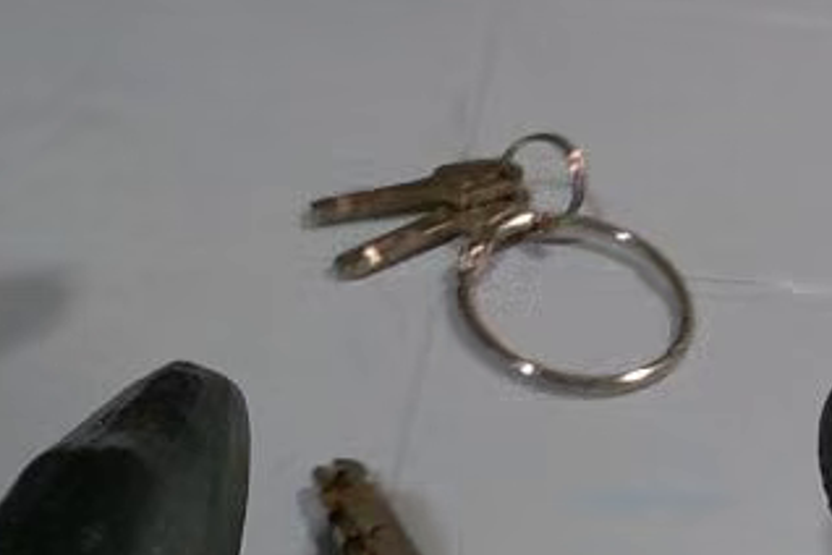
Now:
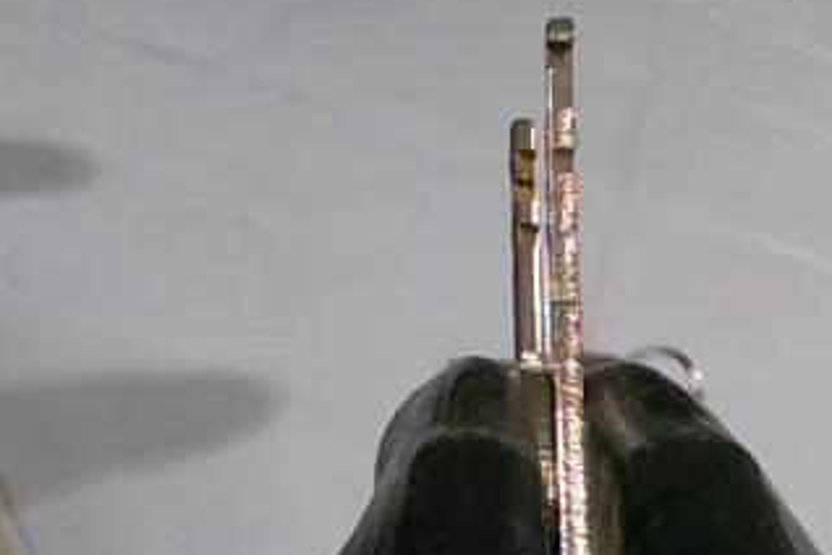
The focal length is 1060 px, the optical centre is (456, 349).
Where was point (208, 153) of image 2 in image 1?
[31, 46]
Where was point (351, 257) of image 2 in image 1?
[196, 117]
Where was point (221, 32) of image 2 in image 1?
out of view
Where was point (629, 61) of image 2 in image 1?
out of view
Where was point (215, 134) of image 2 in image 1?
[40, 26]
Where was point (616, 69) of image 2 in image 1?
out of view
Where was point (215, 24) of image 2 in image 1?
out of view
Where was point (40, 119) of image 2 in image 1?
out of view
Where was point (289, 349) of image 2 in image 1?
[127, 223]
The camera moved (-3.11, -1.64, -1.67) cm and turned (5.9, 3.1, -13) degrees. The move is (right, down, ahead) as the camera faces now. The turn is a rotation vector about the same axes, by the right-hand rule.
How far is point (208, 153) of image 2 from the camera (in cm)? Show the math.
Match in image 1: (31, 46)
Lens distortion: small
Without the rotation = (31, 46) rotated by (-5.9, -3.1, 13) degrees = (44, 62)
Parallax in x = 44 - 208 = -164 px
Pixels from centre = 44 - 456 = -412 px
Depth = (focal length * move right - pixels from centre * move ahead) / parallax = (1060 * (-3.11) - (-412) * (-1.67)) / (-164) = (-3296.6 - 688.04) / (-164) = -3984.64 / (-164) = 24.3 cm
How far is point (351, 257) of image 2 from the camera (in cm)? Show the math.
Match in image 1: (196, 117)
Lens distortion: small
Without the rotation = (196, 117) rotated by (-5.9, -3.1, 13) degrees = (187, 168)
Parallax in x = 187 - 351 = -164 px
Pixels from centre = 187 - 456 = -269 px
Depth = (focal length * move right - pixels from centre * move ahead) / parallax = (1060 * (-3.11) - (-269) * (-1.67)) / (-164) = (-3296.6 - 449.23) / (-164) = -3745.83 / (-164) = 22.8 cm
